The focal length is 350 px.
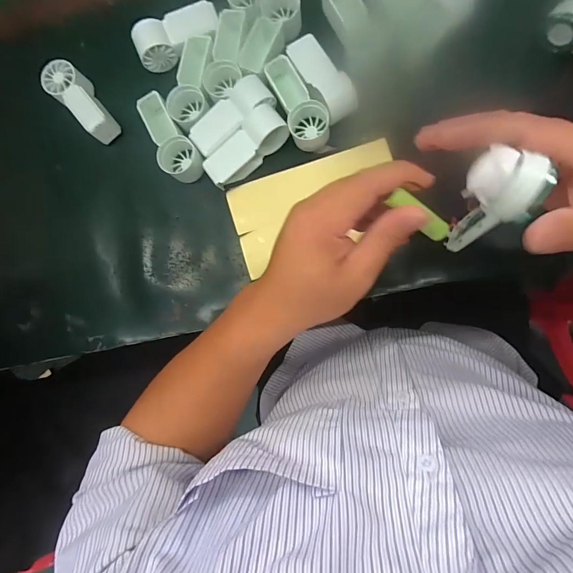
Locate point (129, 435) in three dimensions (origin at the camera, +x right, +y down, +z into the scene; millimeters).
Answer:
(-129, 122, 294)

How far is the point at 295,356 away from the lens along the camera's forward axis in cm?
47.7

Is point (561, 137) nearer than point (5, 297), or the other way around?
point (561, 137)

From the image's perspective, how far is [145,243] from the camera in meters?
0.391

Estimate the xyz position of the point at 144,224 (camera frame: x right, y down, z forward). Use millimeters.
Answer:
(-160, -70, 397)

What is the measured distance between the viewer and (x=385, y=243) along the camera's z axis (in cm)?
21.8

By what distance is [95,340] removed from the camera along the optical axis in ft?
1.272

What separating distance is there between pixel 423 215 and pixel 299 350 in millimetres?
303

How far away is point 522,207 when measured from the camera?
0.641ft

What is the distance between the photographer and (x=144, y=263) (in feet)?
1.278

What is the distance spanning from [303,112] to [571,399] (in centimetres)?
101.1

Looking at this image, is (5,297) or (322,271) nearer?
(322,271)

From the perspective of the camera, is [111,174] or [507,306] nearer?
[111,174]

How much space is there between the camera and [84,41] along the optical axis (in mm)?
410

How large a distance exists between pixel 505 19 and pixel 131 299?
0.519 m

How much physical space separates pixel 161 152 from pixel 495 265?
49.0 cm

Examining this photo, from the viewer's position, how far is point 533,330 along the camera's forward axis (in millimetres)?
941

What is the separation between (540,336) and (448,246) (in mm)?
874

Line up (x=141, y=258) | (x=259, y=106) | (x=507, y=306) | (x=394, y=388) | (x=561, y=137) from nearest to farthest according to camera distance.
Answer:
1. (x=561, y=137)
2. (x=394, y=388)
3. (x=259, y=106)
4. (x=141, y=258)
5. (x=507, y=306)

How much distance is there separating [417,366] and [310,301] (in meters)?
0.155

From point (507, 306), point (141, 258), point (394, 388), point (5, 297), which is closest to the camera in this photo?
point (394, 388)

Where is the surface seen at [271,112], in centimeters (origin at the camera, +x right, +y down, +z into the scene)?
(-1.4, -17.2, 34.5)

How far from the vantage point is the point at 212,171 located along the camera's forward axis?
360mm
